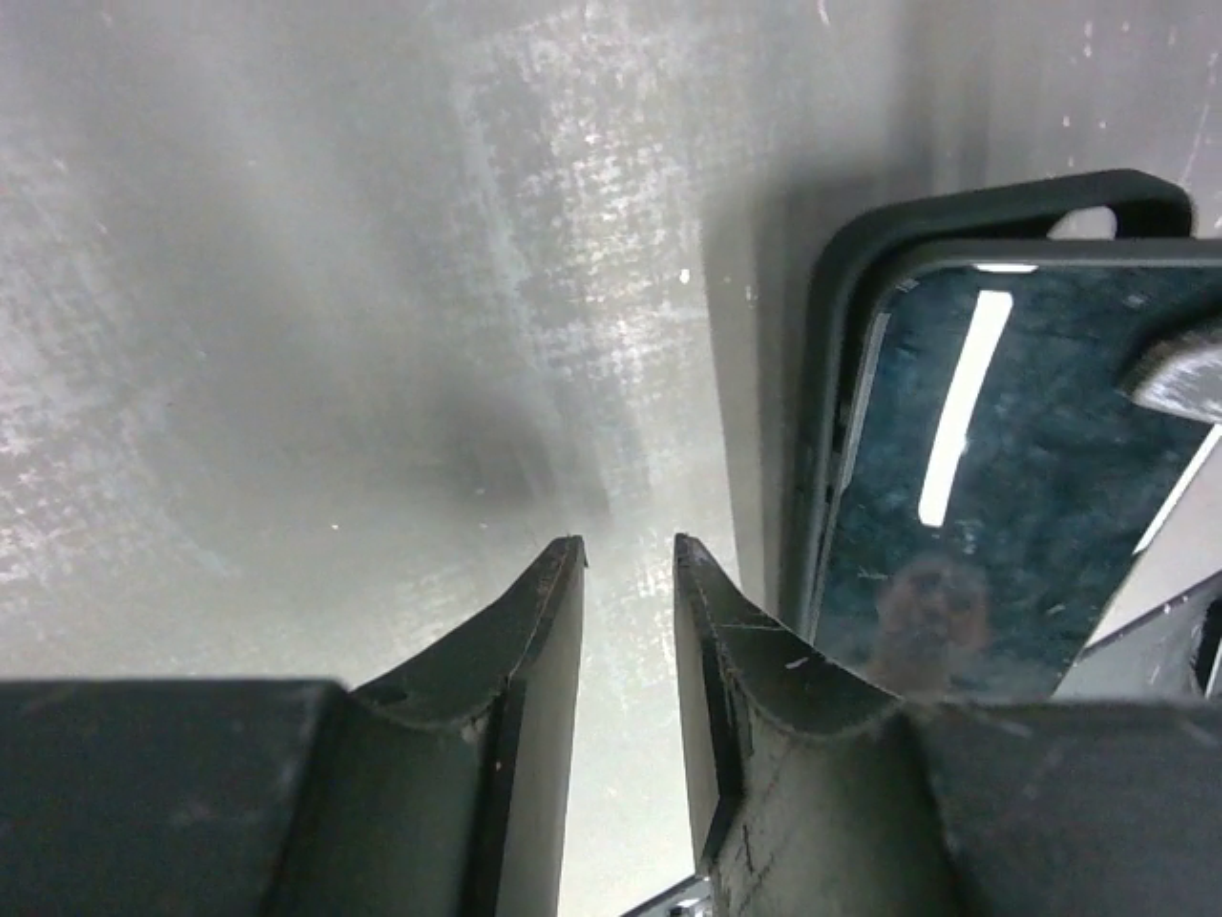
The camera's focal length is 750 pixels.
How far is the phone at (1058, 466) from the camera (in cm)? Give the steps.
Real size ~ 7.0 cm
Edge pixels: (843, 432), (1182, 487)
Size in pixels = sqrt((1182 - 843)**2 + (487 - 432)**2) = 343 px
Distance from the camera = focal length * real size / size in pixels = 750 * 7.0 / 343 = 15.3 cm
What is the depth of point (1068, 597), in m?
0.170
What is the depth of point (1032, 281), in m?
0.120
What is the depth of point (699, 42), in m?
0.129
